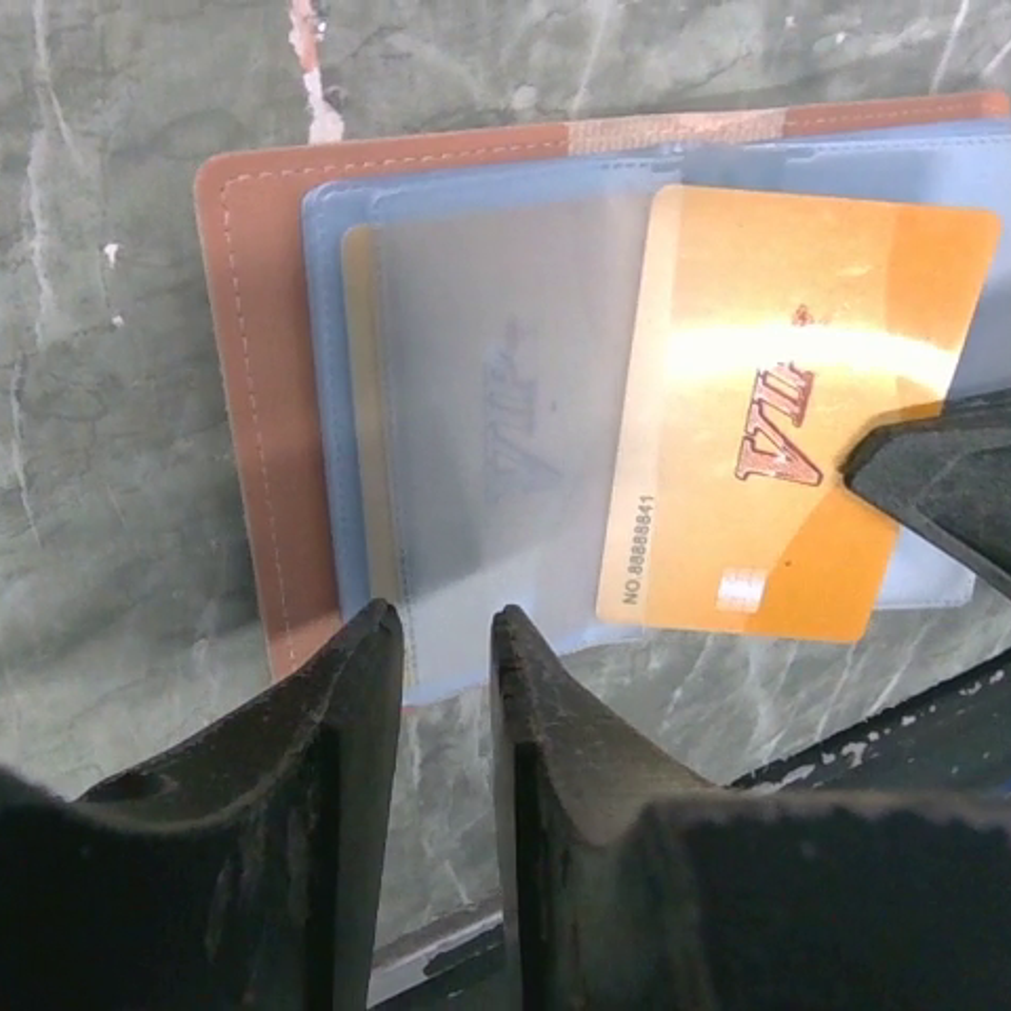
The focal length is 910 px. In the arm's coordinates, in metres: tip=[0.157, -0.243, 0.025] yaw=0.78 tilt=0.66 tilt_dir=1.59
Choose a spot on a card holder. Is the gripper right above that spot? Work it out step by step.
Card holder: pixel (510, 243)
Where the gripper would land: (411, 584)
Offset right in the image ≈ 0.017 m
Offset up in the image ≈ 0.057 m
Image right, in the arm's axes = (cos(yaw), sin(yaw)) = (cos(0.78), sin(0.78)) = (0.711, 0.703)
Image up, in the arm's axes = (-sin(yaw), cos(yaw)) = (-0.703, 0.711)
Move = offset right · image right + offset up · image up = 0.017 · (0.711, 0.703) + 0.057 · (-0.703, 0.711) = (-0.028, 0.052) m
Target = tip + move = (0.157, -0.243) + (-0.028, 0.052) = (0.129, -0.191) m
Length of the move = √((-0.028)² + 0.052²) = 0.059 m
Lined up (within 0.02 m)? 0.059 ≥ 0.02, so no
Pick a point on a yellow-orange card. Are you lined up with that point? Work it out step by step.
Yellow-orange card: pixel (807, 295)
Where the gripper would land: (411, 584)
Offset right in the image ≈ 0.063 m
Offset up in the image ≈ 0.048 m
Image right, in the arm's axes = (cos(yaw), sin(yaw)) = (cos(0.78), sin(0.78)) = (0.711, 0.703)
Image up, in the arm's axes = (-sin(yaw), cos(yaw)) = (-0.703, 0.711)
Move = offset right · image right + offset up · image up = 0.063 · (0.711, 0.703) + 0.048 · (-0.703, 0.711) = (0.011, 0.078) m
Target = tip + move = (0.157, -0.243) + (0.011, 0.078) = (0.168, -0.165) m
Length of the move = √(0.011² + 0.078²) = 0.079 m
Lined up (within 0.02 m)? 0.079 ≥ 0.02, so no
